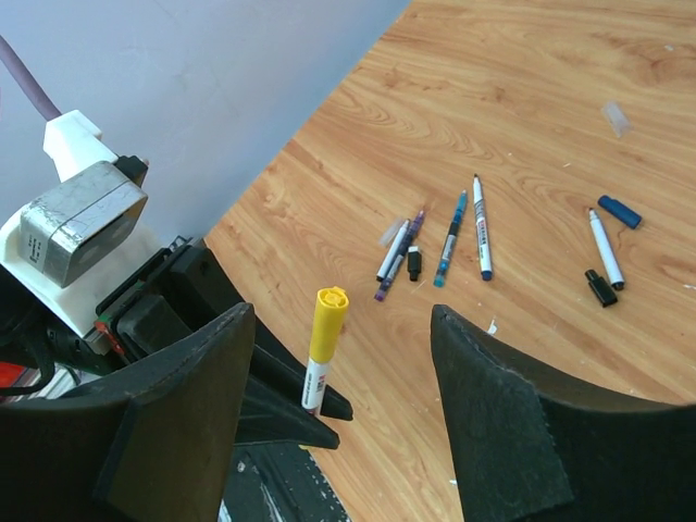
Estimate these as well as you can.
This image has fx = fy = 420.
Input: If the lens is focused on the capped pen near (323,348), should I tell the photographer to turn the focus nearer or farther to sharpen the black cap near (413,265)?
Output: farther
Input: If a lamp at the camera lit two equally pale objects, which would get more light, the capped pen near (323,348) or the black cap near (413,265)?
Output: the capped pen
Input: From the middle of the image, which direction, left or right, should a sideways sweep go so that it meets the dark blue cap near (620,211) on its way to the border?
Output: right
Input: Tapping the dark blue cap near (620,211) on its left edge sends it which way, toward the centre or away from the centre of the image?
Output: away from the centre
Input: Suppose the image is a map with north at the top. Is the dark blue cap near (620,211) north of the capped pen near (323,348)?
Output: yes
